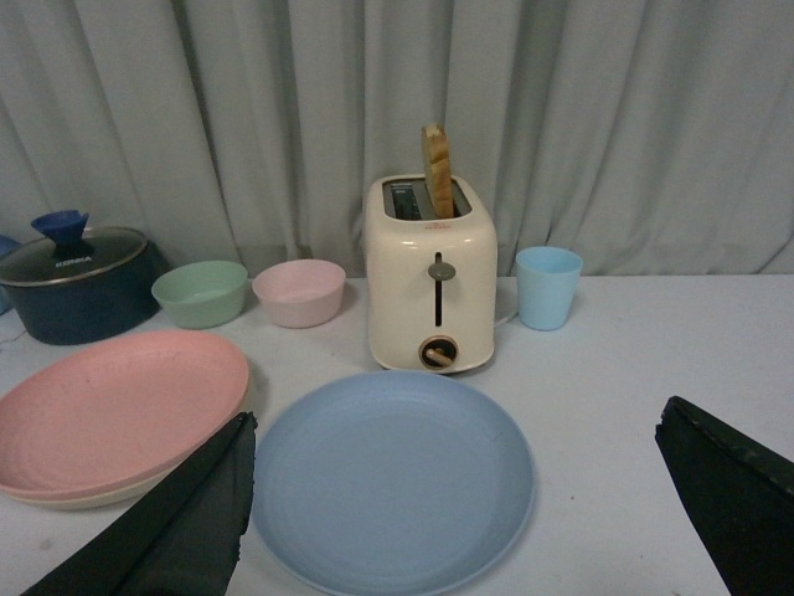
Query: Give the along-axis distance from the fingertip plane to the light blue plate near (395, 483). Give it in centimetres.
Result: 19.9 cm
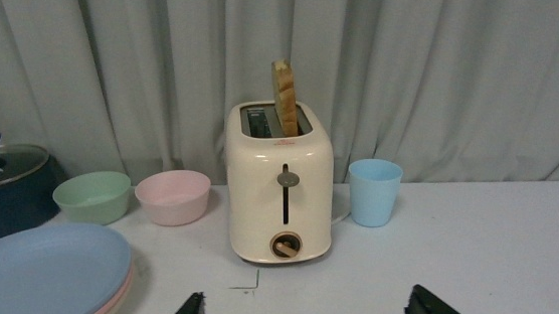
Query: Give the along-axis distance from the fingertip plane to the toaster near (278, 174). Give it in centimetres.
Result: 33.4 cm
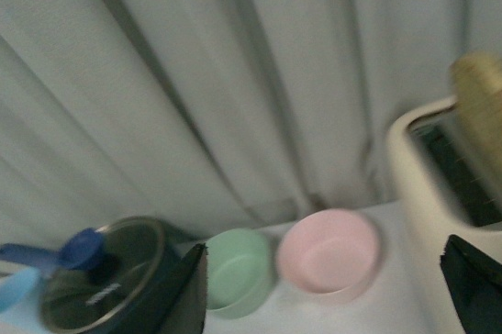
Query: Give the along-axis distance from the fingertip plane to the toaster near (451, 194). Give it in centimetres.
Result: 13.9 cm
